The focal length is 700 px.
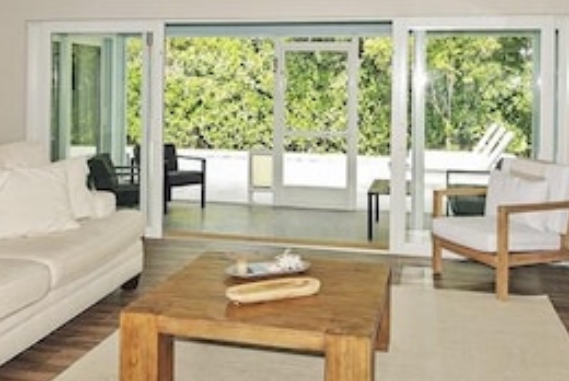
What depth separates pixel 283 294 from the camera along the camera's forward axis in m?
3.24

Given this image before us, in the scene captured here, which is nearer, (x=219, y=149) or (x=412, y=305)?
(x=412, y=305)

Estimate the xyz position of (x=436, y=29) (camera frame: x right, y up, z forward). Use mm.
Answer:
(1280, 1361, 5771)

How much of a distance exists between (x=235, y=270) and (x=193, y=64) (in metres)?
6.58

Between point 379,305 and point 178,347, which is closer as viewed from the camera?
point 379,305

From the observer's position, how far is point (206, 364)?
369cm

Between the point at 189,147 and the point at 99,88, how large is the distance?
333 centimetres

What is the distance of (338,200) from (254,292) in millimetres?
5407

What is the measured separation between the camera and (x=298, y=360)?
12.4 feet

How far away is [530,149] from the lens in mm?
5858

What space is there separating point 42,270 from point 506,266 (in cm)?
290

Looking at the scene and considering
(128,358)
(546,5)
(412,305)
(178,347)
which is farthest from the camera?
(546,5)

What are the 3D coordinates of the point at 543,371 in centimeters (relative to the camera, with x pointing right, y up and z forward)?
(128, -87, 365)

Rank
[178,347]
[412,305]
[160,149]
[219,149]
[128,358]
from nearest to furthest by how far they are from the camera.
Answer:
[128,358] < [178,347] < [412,305] < [160,149] < [219,149]

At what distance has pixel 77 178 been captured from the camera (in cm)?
469

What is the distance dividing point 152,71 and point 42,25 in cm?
124

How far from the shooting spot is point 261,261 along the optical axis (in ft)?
12.3

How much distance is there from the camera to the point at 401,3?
18.7 feet

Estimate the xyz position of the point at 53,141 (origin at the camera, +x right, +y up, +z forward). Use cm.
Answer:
(-228, 50, 688)

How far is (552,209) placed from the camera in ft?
15.5

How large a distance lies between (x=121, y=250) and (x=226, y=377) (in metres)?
1.42

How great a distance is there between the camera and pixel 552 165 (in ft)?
16.5

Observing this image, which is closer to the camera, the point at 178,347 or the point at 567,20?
the point at 178,347
